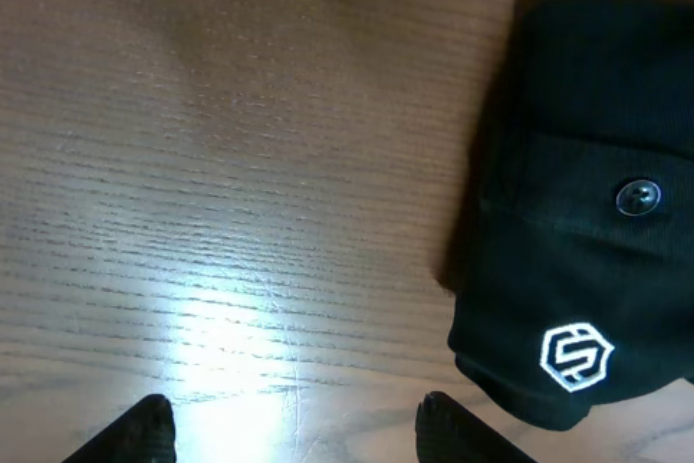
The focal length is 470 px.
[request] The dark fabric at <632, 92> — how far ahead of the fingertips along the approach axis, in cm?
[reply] 7.4cm.
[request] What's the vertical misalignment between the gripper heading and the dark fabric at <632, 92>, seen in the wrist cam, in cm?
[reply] Up 5.4cm.
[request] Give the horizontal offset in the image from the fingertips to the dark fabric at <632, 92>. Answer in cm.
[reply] Right 10.1cm.
